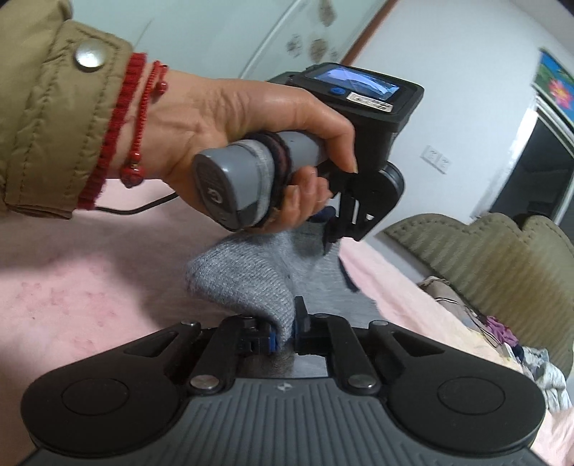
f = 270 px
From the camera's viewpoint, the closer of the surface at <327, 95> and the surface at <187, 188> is the surface at <187, 188>.
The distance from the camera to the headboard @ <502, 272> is 115 cm.
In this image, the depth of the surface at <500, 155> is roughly 113 cm.
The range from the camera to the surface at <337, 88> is 16 cm.
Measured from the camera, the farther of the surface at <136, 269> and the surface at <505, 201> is the surface at <505, 201>.
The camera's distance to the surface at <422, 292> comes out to 61 cm.
